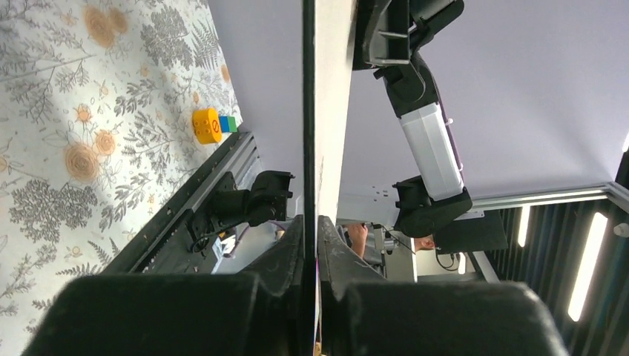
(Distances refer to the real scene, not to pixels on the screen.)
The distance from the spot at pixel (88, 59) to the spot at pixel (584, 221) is 378.0 centimeters.
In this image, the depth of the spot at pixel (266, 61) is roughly 77.2 centimeters.
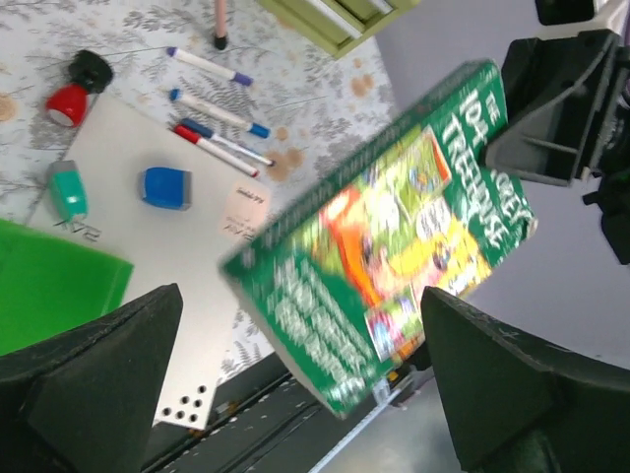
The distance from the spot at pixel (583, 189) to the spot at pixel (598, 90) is 52.5 centimeters.
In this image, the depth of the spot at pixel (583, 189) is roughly 71.7 centimeters.
